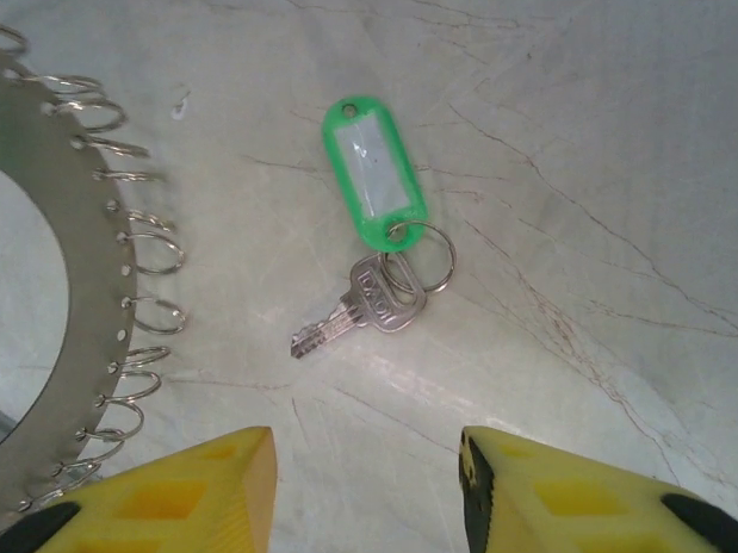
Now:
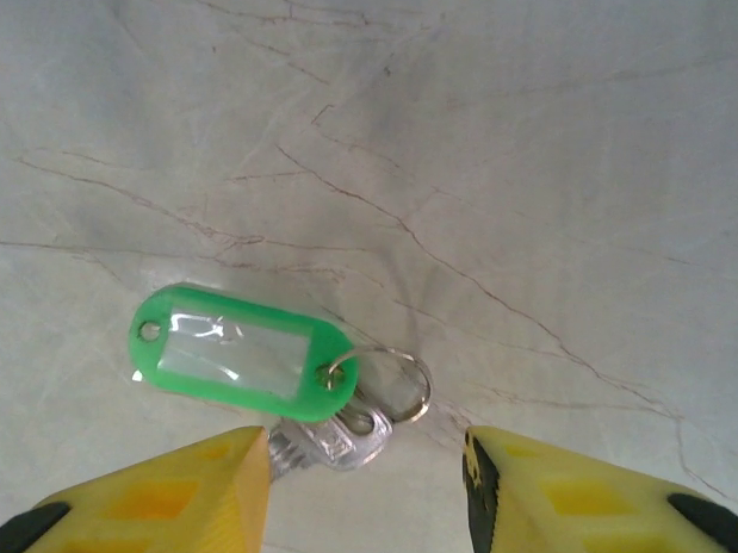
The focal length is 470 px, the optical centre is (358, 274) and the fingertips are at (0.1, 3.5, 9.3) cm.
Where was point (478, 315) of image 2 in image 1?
[583, 235]
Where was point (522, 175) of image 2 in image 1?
[623, 127]
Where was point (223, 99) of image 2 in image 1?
[419, 75]
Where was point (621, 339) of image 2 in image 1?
[709, 266]
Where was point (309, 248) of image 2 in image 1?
[461, 175]
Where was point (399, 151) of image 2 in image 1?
[532, 109]
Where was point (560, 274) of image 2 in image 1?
[654, 206]
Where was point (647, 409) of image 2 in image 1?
[737, 336]
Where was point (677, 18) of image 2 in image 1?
out of view
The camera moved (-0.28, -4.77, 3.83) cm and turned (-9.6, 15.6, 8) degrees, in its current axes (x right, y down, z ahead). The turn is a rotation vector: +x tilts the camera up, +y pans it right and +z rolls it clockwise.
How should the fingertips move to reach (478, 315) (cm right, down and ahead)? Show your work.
Match in image 1: (583, 235)
Lens distortion: small
With the camera's turn undone = (583, 235) rotated by (9.6, -15.6, -8) degrees = (433, 139)
Disparity in y = 139 - 315 = -176 px
Pixels from centre = 139 - 274 = -135 px
Depth = (focal length × move down - pixels from centre × move ahead) / disparity = (470 × (-4.77) - (-135) × 3.83) / (-176) = (-2241.9 - (-517.05)) / (-176) = -1724.85 / (-176) = 9.8 cm
Right of the camera = (x - centre x) × depth / focal length = (478 - 358) × 9.8 / 470 = 2.5 cm
Down from the camera = (y - centre y) × depth / focal length = (315 - 274) × 9.8 / 470 = 0.9 cm
Offset = (right, down, depth) - fingertips = (2.5, 0.9, 9.8) - (0.1, 3.5, 9.3) = (2.4, -2.6, 0.5) cm
If I closed now, would that point be between the fingertips? no
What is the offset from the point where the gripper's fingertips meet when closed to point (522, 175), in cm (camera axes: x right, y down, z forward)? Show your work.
Match in image 1: (623, 127)
Lens distortion: small
With the camera's turn undone = (623, 127) rotated by (9.6, -15.6, -8) degrees = (459, 29)
Disparity in y = 29 - 175 = -146 px
Pixels from centre = 29 - 274 = -245 px
Depth = (focal length × move down - pixels from centre × move ahead) / disparity = (470 × (-4.77) - (-245) × 3.83) / (-146) = (-2241.9 - (-938.35)) / (-146) = -1303.55 / (-146) = 8.9 cm
Right of the camera = (x - centre x) × depth / focal length = (522 - 358) × 8.9 / 470 = 3.1 cm
Down from the camera = (y - centre y) × depth / focal length = (175 - 274) × 8.9 / 470 = -1.9 cm
Offset = (right, down, depth) - fingertips = (3.1, -1.9, 8.9) - (0.1, 3.5, 9.3) = (3.0, -5.4, -0.4) cm
If I closed now, would that point be between the fingertips? no
